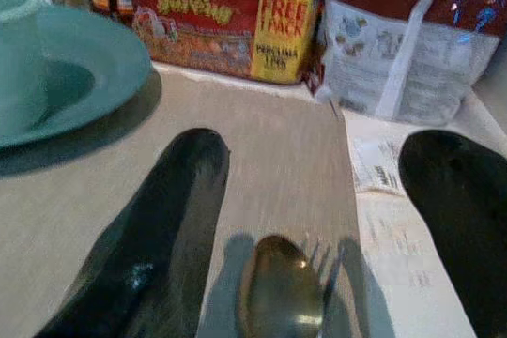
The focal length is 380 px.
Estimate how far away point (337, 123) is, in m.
0.33
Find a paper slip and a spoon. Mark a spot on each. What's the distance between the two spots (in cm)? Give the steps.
Paper slip: at (391, 205), depth ≈ 25.4 cm
Spoon: at (278, 300), depth ≈ 17.0 cm
Offset across the image ≈ 7.7 cm
Depth offset = 25.4 - 17.0 = 8.4 cm
Total distance = √(offset across the image² + depth offset²) = √(7.7² + 8.4²) = 11.4 cm
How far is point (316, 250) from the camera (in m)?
0.21
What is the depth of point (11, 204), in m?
0.20
